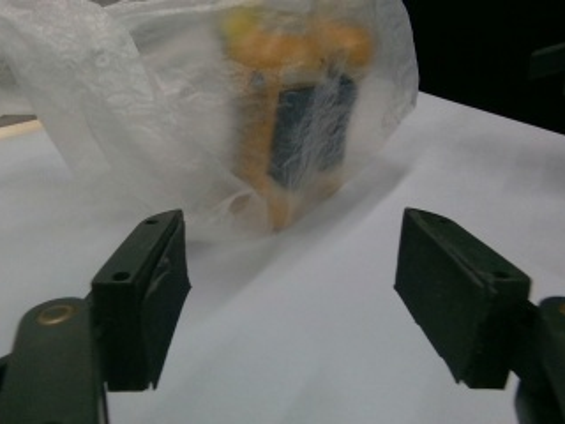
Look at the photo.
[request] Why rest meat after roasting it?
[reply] Resting helps the meat hold on to its juices when it is cut.
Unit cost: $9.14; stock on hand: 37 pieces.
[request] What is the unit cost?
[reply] The unit cost is $9.14.
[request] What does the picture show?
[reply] Two black gripper fingers reach over a white surface toward a cloudy, see-through plastic bag with an orange and dark item in or behind it.
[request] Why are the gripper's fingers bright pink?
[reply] They aren't pink; they're black.
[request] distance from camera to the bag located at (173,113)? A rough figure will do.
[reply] 0.19 metres
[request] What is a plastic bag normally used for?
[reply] Holding or carrying things.
